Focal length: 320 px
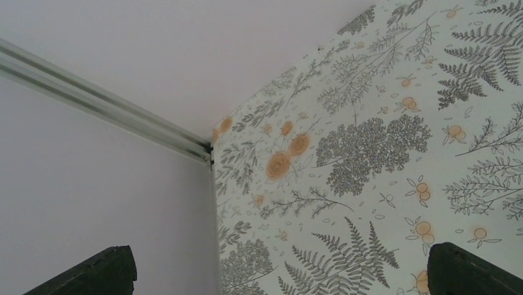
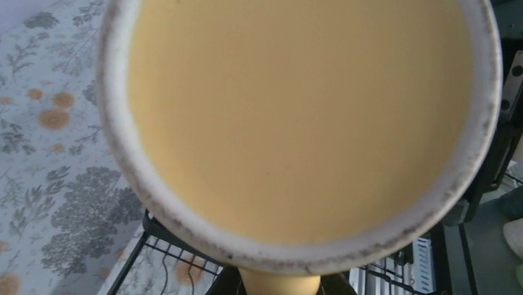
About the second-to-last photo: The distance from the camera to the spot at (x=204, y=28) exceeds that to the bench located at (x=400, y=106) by 8.4 cm.
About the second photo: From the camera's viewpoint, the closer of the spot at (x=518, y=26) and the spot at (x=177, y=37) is the spot at (x=177, y=37).
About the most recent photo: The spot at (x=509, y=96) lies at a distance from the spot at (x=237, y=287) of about 19.3 cm.
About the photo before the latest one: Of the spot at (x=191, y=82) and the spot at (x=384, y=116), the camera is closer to the spot at (x=384, y=116).
